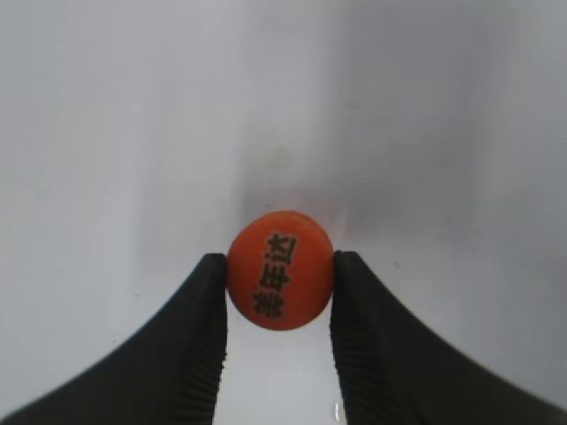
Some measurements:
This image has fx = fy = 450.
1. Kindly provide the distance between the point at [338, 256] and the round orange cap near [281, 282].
16 mm.
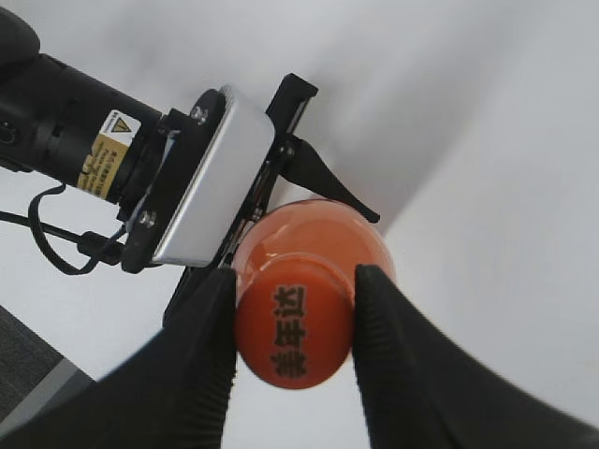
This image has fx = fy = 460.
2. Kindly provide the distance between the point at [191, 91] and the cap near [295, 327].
289 mm.
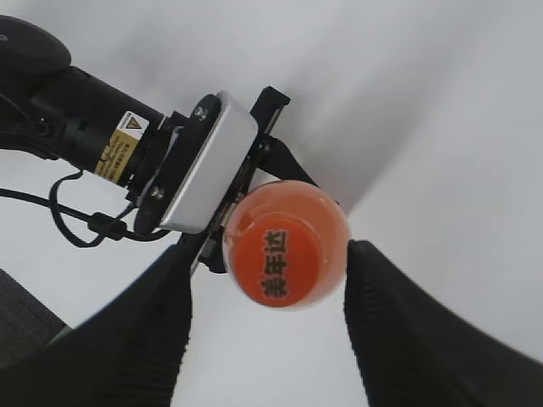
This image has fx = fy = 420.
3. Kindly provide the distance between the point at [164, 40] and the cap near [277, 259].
325 mm.
